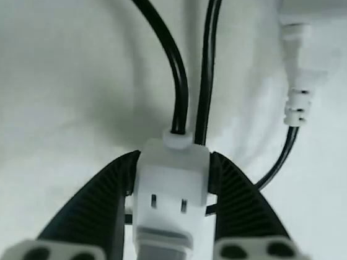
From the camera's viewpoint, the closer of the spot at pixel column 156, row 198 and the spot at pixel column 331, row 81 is the spot at pixel column 156, row 198.
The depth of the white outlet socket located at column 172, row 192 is 118 millimeters.
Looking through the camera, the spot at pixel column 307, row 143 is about 190 millimeters away.
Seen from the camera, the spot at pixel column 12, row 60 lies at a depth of 127 millimeters.
